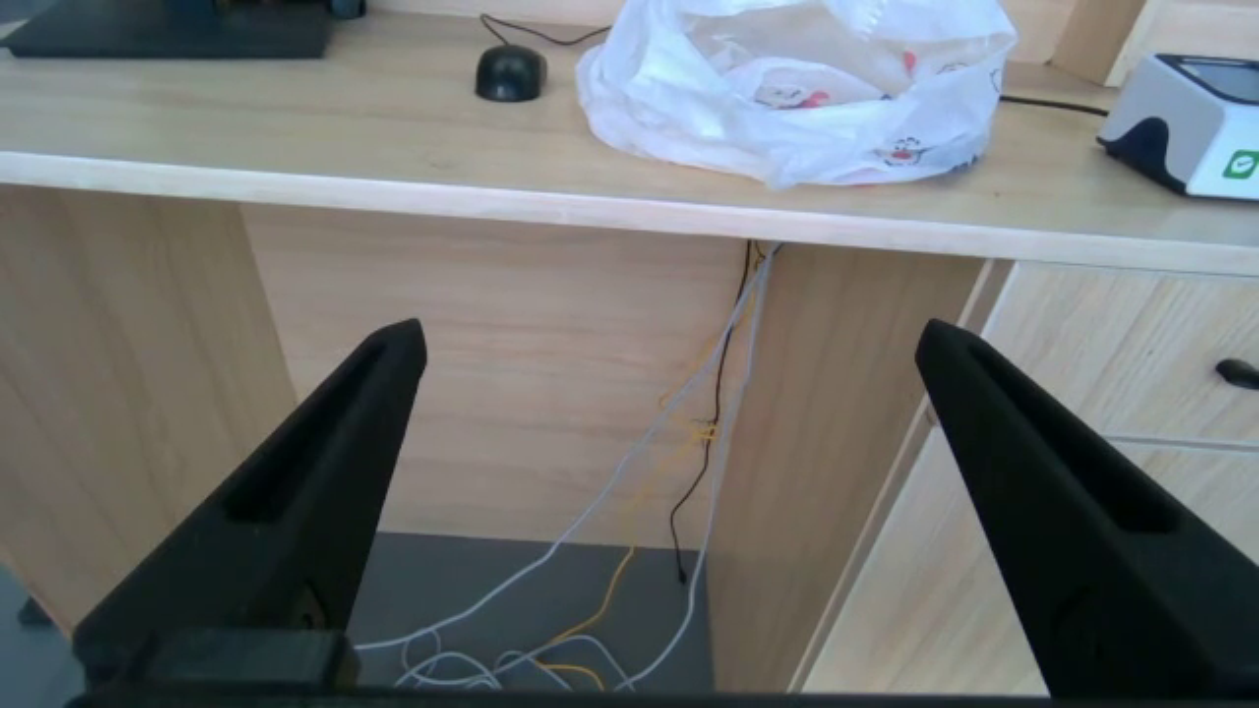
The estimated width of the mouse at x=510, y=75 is 5.4 cm.
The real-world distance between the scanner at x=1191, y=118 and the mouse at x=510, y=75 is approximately 47.0 cm.
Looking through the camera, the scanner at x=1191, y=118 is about 41.3 cm away.
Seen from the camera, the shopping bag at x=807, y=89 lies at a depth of 50.3 cm.
